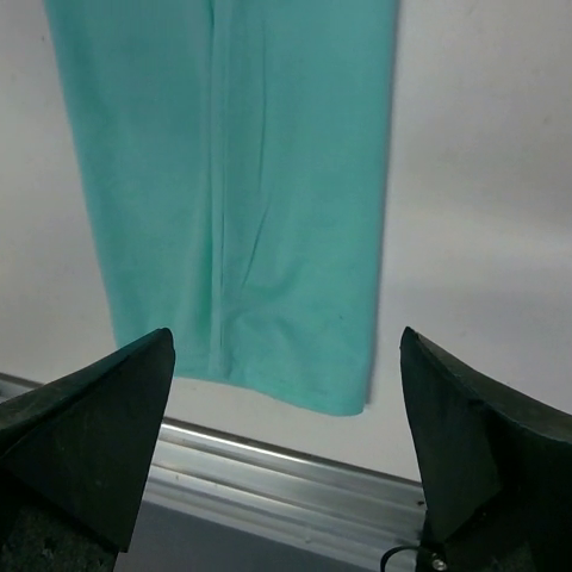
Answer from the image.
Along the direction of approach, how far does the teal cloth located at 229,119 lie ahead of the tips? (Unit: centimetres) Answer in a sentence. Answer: The gripper's remaining advance to be level with the teal cloth located at 229,119 is 18.2 cm.
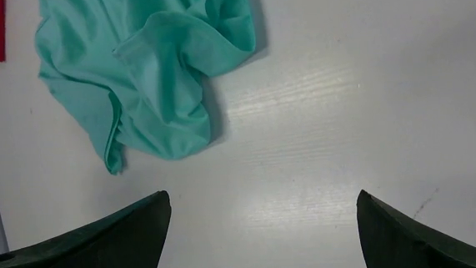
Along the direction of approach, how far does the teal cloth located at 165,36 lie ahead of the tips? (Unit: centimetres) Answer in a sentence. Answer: The gripper's remaining advance to be level with the teal cloth located at 165,36 is 25.2 cm.
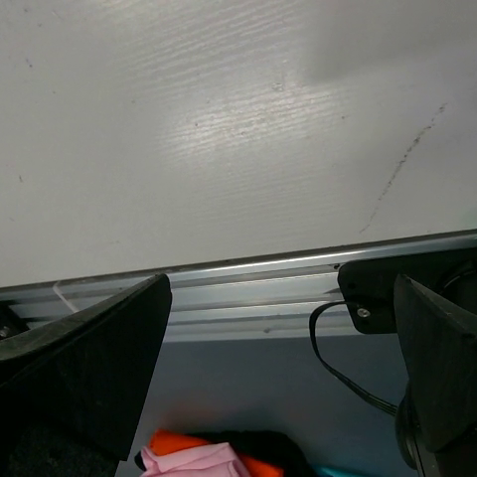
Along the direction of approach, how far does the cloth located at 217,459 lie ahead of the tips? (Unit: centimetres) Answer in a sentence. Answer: The gripper's remaining advance to be level with the cloth located at 217,459 is 1.4 cm.
